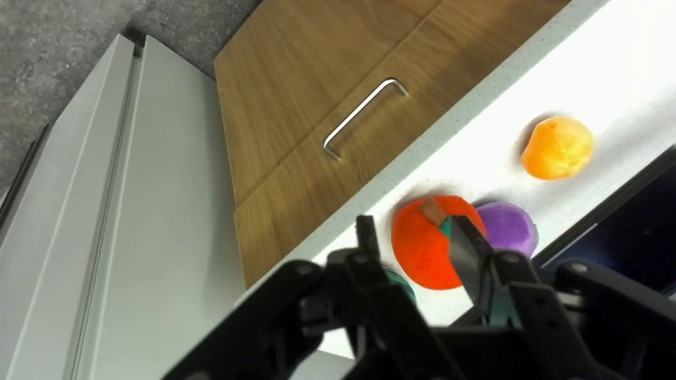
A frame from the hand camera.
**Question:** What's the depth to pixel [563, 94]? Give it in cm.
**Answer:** 32.1 centimeters.

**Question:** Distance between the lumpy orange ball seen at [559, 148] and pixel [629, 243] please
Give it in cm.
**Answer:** 26.3 centimeters.

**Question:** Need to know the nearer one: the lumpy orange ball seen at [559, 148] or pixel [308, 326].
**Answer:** Pixel [308, 326].

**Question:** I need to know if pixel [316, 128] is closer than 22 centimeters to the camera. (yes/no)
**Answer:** No.

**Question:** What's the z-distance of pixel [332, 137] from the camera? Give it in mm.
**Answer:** 419 millimeters.

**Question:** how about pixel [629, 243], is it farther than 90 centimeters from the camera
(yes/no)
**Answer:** No.

